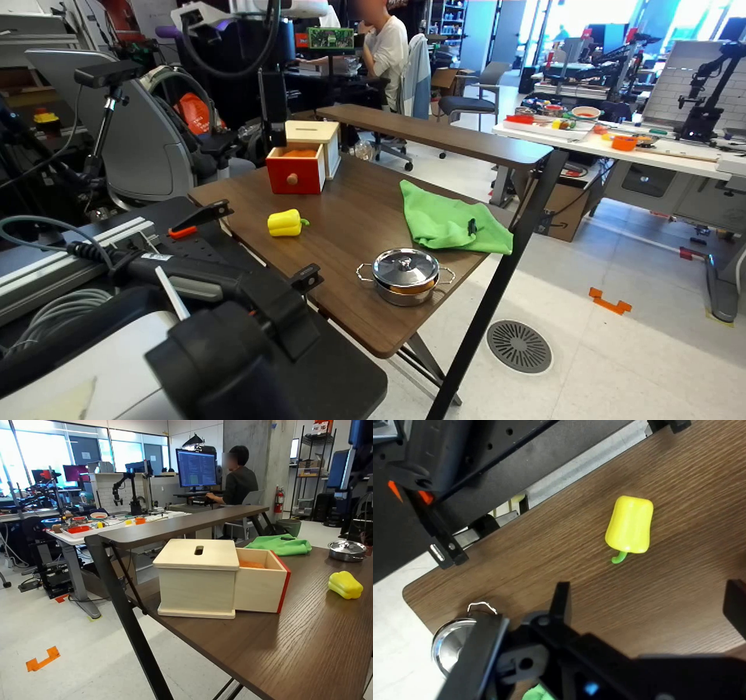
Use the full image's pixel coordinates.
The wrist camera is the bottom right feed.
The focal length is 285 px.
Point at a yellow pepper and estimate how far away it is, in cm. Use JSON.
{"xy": [629, 525], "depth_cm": 30.2}
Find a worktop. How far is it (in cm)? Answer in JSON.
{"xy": [659, 606], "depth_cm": 36.1}
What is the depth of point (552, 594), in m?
0.365
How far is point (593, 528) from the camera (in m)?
0.335
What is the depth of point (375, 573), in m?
0.372
